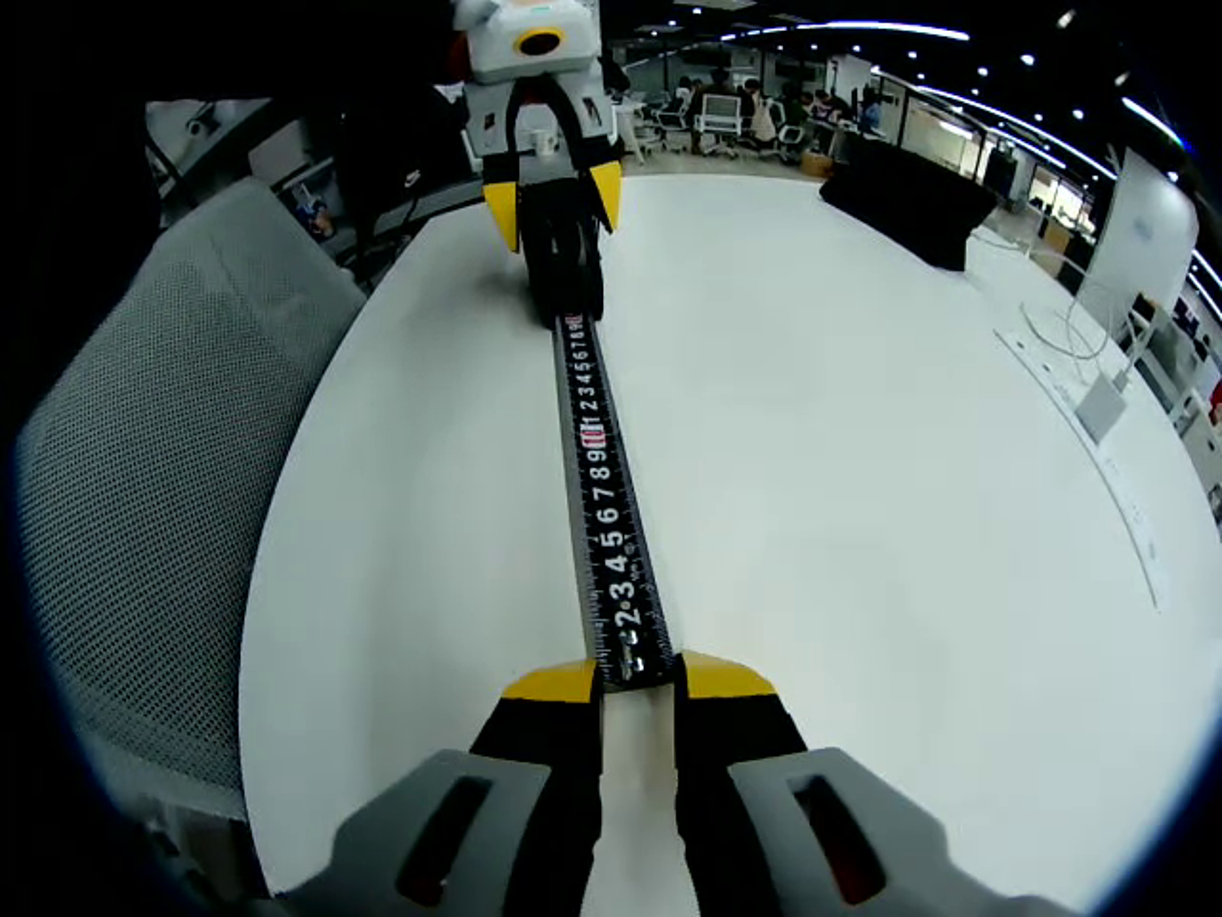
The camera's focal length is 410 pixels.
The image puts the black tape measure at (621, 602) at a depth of 13 cm.
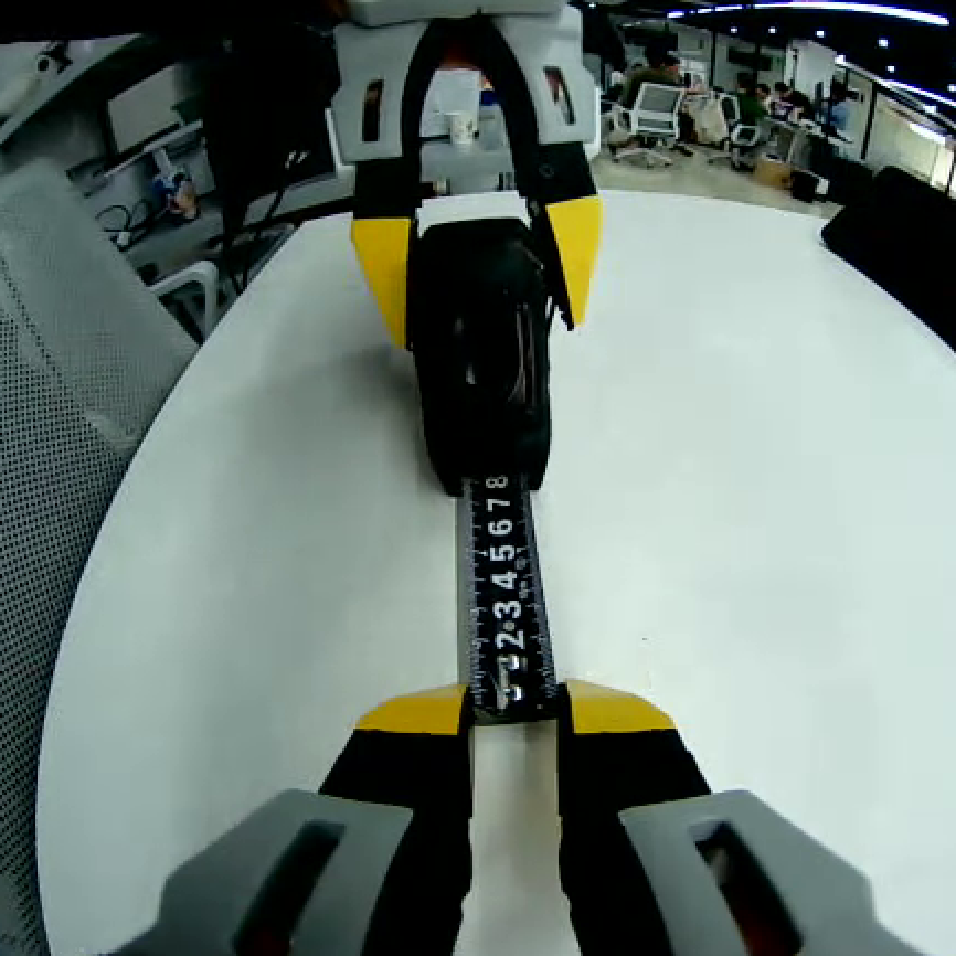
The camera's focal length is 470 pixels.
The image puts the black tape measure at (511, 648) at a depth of 13 cm.
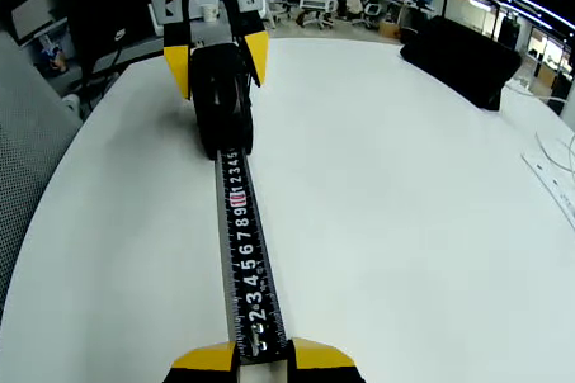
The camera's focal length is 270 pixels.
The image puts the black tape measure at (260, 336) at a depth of 12 cm.
